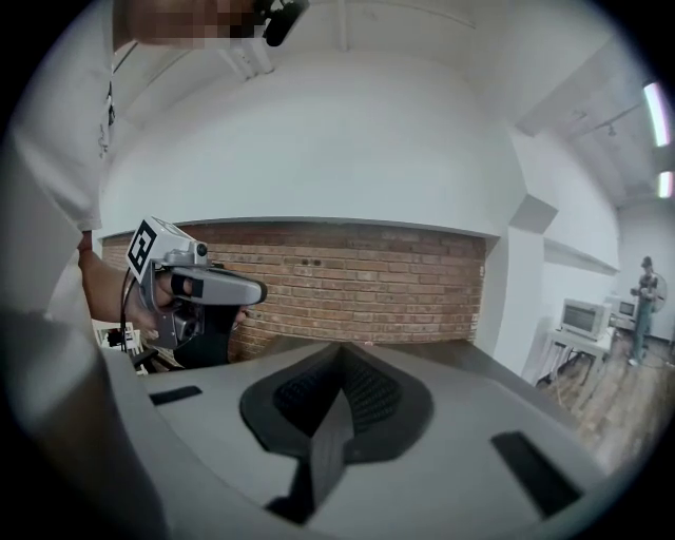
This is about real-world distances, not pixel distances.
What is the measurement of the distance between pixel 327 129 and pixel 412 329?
1.270m

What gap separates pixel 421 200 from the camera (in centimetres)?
71.7

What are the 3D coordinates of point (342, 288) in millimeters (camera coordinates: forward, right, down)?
(886, 6, 129)

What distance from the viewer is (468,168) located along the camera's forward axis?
2.276 feet

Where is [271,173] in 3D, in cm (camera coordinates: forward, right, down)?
(75.9, -38.2, -50.6)

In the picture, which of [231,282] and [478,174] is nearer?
[231,282]

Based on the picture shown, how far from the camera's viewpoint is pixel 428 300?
85.6cm

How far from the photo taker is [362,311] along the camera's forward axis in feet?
2.887

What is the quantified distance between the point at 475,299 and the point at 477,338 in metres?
0.271

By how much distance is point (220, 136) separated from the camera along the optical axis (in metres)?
0.789

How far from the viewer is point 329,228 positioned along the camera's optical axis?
887 millimetres

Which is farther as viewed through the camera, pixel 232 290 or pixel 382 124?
pixel 382 124

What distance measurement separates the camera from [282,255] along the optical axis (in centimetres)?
90.5

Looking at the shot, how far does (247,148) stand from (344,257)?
3.030ft

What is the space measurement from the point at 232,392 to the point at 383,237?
89.6 cm

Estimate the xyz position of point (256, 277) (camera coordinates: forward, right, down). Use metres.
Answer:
(0.917, -0.524, 0.077)

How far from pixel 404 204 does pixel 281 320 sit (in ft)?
3.114

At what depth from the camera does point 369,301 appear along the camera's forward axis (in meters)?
0.877

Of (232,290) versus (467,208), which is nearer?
(232,290)

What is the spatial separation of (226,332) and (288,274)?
28.71 inches

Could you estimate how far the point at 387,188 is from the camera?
2.378ft
